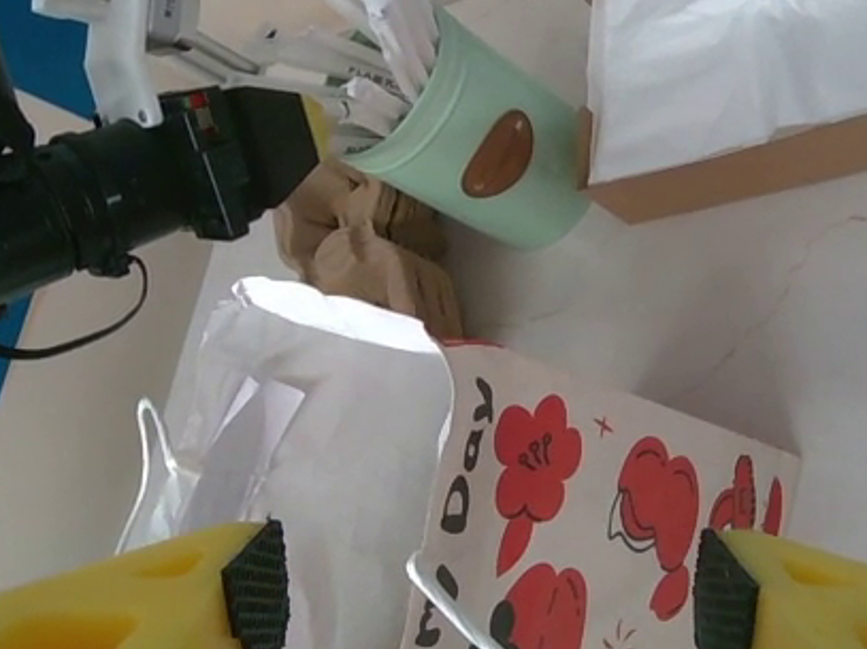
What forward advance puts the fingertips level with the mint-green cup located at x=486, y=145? Roughly 39.3 cm ahead of the tips.
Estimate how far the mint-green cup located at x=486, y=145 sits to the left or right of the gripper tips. Just about 0.1 cm to the left.
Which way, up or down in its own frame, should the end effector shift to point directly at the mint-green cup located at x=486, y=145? It's down.
